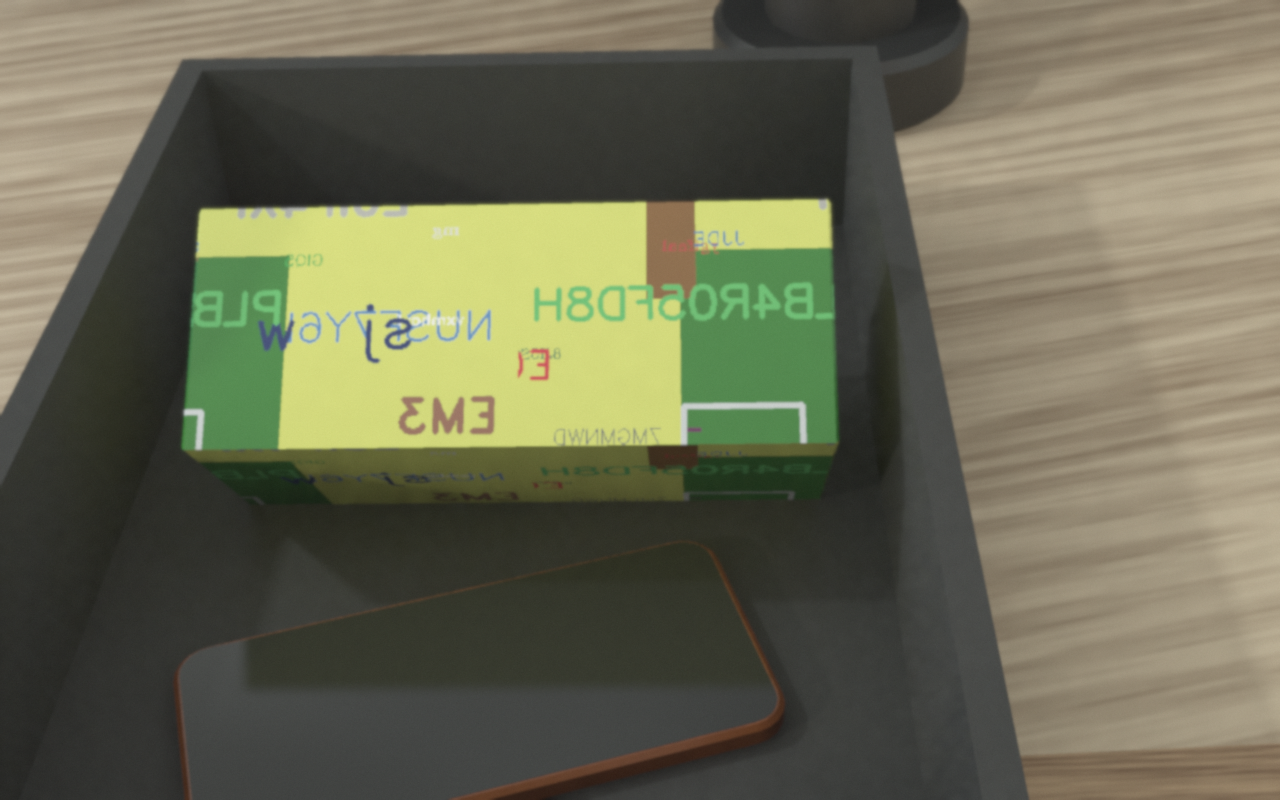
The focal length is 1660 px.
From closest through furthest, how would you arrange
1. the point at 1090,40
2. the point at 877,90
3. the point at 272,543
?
the point at 272,543 → the point at 877,90 → the point at 1090,40

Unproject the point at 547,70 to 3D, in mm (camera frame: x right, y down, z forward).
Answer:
(-34, -122, 615)

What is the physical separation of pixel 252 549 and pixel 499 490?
0.079 metres

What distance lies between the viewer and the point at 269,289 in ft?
1.571

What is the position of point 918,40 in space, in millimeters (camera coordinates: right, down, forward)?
(118, -153, 708)

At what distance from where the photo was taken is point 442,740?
17.54 inches

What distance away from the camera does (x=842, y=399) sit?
0.568 metres

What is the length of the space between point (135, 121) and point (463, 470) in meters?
0.341

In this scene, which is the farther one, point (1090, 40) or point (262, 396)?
point (1090, 40)

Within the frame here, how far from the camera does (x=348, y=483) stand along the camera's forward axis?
0.507 m

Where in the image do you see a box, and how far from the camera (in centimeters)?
(515,352), 47.1 centimeters

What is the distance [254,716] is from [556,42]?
43.2 centimetres

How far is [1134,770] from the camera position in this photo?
1.459 ft

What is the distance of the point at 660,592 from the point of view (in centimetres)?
48.7

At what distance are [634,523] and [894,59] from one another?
272mm

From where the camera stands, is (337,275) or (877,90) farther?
(877,90)

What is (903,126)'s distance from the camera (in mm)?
712

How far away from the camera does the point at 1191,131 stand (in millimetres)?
710
